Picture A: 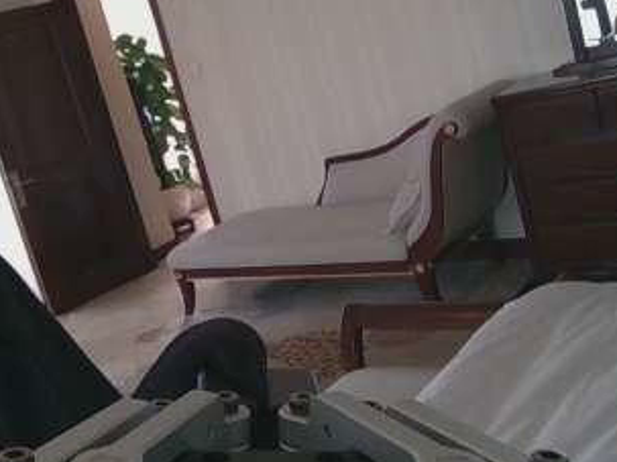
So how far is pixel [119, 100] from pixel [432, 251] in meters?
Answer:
2.82
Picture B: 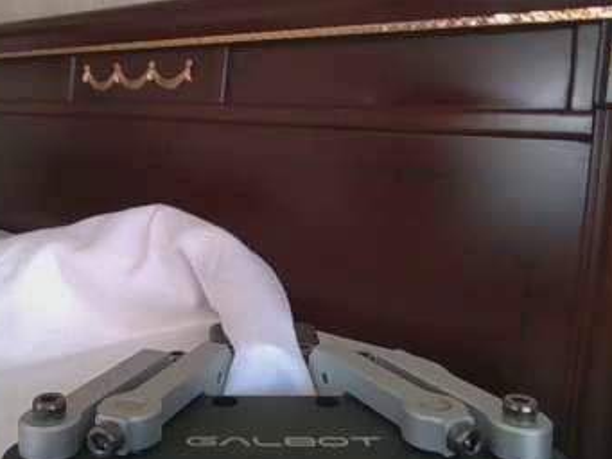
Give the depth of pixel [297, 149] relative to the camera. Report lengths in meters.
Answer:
1.10
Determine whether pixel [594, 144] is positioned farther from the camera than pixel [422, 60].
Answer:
No.
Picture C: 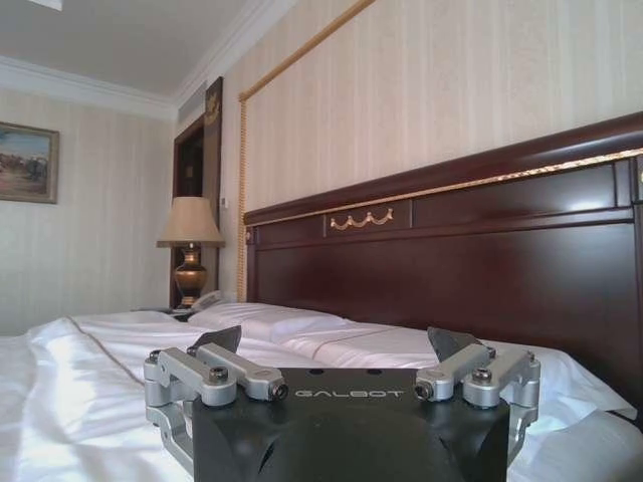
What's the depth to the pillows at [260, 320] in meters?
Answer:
1.47
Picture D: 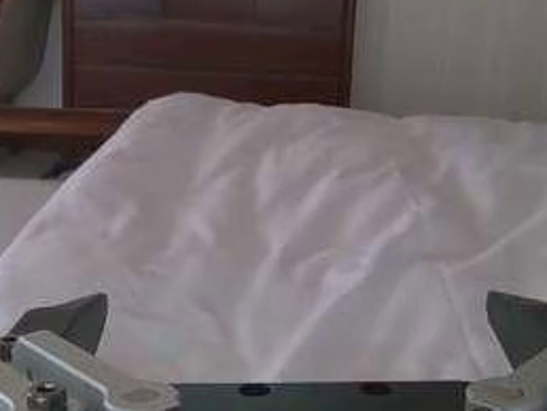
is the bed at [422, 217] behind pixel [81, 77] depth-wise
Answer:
No.
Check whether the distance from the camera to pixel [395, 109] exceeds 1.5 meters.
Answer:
Yes.
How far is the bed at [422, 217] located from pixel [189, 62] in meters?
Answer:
2.29
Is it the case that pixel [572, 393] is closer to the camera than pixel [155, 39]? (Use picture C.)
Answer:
Yes.
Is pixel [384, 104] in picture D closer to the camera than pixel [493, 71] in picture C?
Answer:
No.
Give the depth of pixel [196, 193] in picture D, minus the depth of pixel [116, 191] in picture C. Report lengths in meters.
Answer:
-2.32
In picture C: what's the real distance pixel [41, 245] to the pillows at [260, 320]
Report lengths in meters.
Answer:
2.61
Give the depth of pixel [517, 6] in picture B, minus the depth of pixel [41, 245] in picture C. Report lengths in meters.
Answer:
-2.27
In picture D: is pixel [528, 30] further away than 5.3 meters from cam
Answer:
No.
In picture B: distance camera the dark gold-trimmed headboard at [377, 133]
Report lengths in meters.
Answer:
1.01
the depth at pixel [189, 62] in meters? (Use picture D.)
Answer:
3.24
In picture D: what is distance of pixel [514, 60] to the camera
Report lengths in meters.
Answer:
3.71
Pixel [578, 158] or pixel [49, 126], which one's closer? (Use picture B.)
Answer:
pixel [578, 158]
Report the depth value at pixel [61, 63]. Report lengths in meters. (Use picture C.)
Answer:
3.07
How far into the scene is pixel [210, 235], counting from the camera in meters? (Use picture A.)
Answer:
4.48
